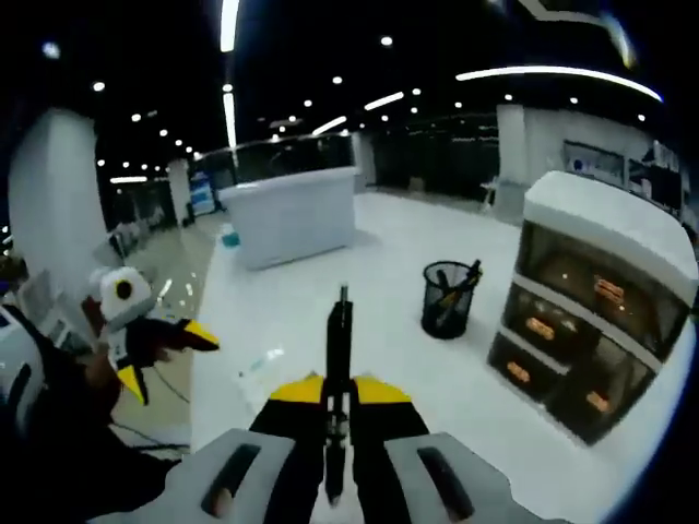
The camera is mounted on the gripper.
Q1. Give me the range from the camera to the dark pen at pixel (340, 338). Answer in cm.
A1. 11.5 centimeters

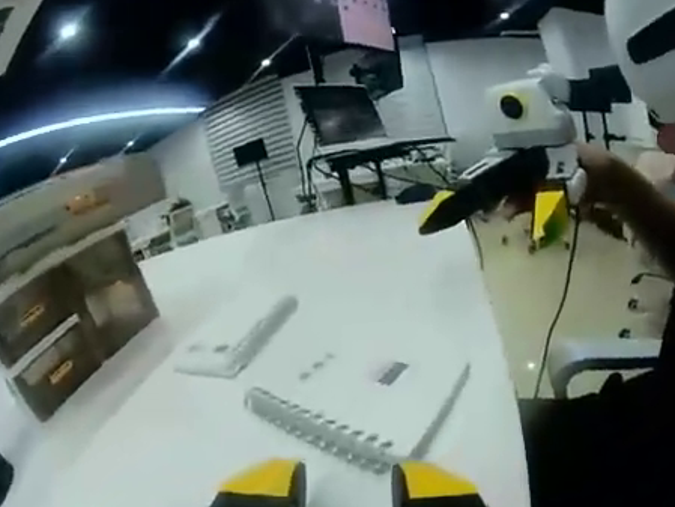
Q2. Give me the range from the camera to the white counter at pixel (358, 270). Answer in cm.
A2. 36.8 centimeters

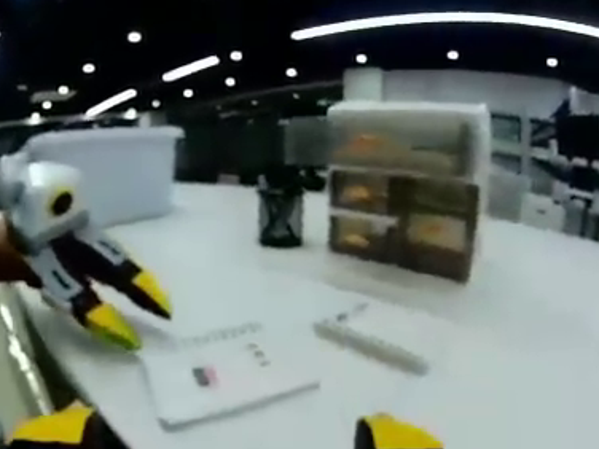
Q3. Give me the range from the camera to the notebook at pixel (227, 374). Answer in cm.
A3. 22.1 centimeters

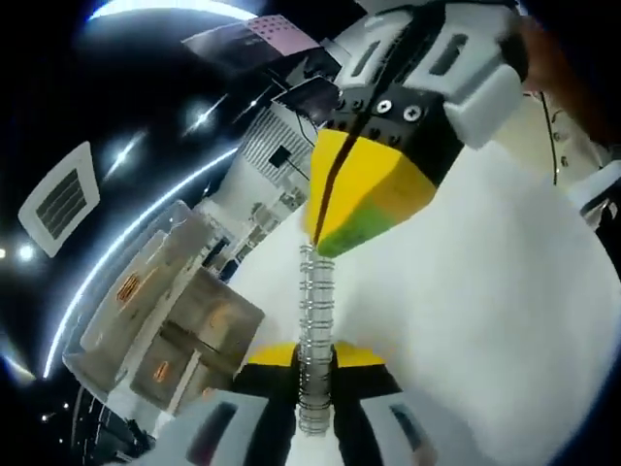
Q4. Give me the range from the camera to the point at (184, 212). Answer in cm.
A4. 20.0 centimeters

